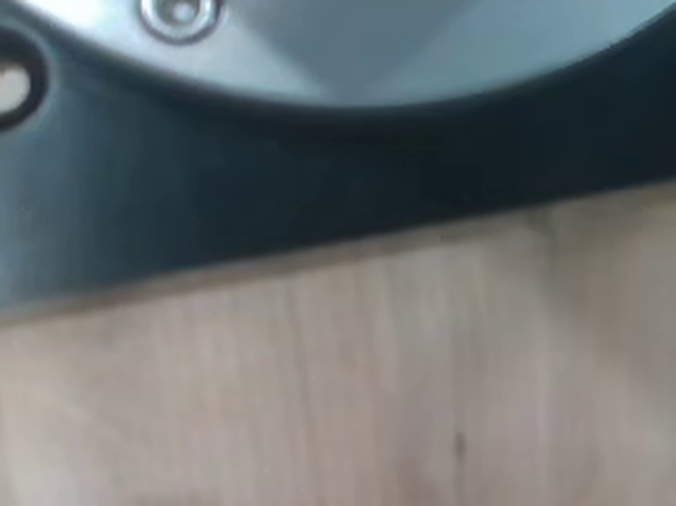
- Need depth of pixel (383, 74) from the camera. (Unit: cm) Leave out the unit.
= 16.0
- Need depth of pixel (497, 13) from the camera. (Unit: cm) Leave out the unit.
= 15.1
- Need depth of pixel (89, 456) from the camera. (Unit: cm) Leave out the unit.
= 18.0
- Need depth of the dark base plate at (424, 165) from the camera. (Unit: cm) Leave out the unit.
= 16.2
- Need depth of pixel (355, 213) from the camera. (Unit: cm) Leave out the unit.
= 17.6
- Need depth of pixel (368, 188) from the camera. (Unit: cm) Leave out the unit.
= 16.3
